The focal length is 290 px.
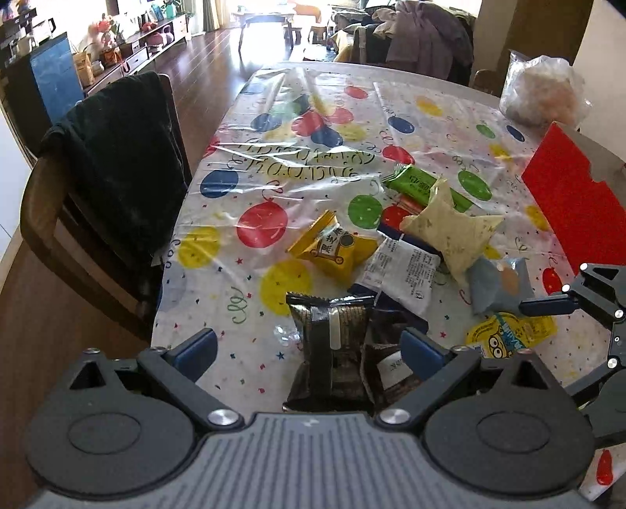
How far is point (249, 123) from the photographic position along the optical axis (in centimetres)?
35.3

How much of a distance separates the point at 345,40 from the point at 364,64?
400 millimetres

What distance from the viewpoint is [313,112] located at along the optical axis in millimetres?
372

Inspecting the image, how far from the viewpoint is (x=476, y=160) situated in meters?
0.350

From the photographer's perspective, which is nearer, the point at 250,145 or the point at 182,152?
the point at 250,145

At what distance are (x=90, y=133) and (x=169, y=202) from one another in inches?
9.42

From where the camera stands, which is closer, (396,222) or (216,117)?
(396,222)

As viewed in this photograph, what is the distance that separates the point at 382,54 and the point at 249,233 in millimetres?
1914

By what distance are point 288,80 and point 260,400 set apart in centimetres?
48.7

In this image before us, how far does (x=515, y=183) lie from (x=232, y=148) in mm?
387

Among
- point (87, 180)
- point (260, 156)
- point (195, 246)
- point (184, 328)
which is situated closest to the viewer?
point (184, 328)

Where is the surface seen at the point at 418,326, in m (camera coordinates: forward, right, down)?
(0.197, 0.078, 0.047)

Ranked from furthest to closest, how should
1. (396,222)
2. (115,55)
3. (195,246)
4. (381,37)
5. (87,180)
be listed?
(115,55) > (381,37) > (87,180) > (396,222) > (195,246)

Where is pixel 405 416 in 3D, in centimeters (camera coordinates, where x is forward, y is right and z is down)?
(6.0, 2.2, 3.6)

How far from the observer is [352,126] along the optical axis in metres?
0.362

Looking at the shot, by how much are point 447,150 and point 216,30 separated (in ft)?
16.463

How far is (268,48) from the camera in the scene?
2.822 meters

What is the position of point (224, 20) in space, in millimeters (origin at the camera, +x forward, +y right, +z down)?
(3361, -1370, -3845)

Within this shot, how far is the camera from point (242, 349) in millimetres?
194

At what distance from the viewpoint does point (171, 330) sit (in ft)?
0.645

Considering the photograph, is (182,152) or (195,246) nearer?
(195,246)

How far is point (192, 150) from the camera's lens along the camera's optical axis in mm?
1587

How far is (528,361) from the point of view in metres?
0.072
